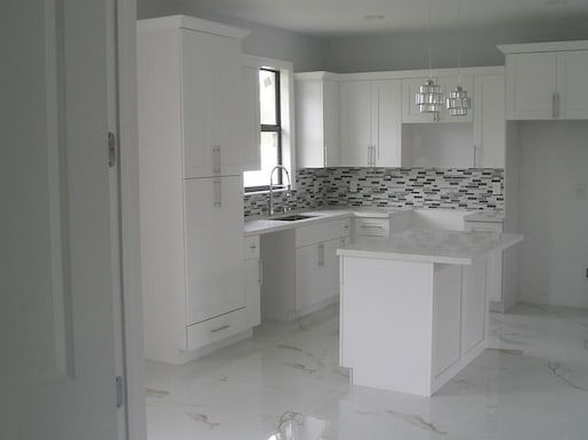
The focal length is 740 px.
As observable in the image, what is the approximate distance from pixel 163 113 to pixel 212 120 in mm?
385

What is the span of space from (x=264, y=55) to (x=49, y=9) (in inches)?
235

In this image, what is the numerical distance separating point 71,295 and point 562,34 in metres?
6.69

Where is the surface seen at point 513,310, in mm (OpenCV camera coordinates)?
(2126, 875, 7178)

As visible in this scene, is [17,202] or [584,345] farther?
[584,345]

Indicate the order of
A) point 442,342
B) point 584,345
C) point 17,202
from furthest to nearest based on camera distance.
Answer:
point 584,345
point 442,342
point 17,202

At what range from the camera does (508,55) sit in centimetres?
688

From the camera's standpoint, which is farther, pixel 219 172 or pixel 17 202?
pixel 219 172

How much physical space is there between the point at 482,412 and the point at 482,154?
3.40 meters

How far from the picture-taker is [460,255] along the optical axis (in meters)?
4.41

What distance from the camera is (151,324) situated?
5.53m

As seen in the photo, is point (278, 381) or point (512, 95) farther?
point (512, 95)

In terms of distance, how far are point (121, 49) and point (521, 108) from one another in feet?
19.1

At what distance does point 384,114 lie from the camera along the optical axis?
7.72 m

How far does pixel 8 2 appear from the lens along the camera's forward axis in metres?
1.38

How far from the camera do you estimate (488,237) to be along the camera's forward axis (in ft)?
17.3

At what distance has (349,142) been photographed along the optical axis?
7.95 metres

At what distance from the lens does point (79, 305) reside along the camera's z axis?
62.2 inches

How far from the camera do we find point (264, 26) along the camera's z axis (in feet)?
23.9

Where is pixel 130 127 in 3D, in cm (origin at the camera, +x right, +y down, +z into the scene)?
(-38, -21, 172)

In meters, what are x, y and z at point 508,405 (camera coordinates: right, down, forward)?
(1.31, 1.13, 4.52)

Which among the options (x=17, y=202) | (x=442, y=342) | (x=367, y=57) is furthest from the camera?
(x=367, y=57)

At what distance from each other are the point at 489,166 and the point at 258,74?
2389mm
